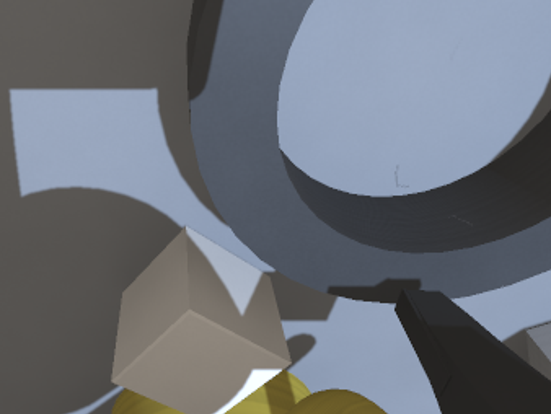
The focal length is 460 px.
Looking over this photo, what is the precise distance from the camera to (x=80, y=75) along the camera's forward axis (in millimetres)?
99

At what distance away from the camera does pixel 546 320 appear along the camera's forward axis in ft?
0.584

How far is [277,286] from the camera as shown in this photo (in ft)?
0.485

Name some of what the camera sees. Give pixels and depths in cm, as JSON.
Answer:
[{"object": "block", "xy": [199, 330], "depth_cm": 10.6}]

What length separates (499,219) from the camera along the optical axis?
0.399ft

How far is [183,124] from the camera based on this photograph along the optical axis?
0.111 metres

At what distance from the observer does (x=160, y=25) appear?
0.097m
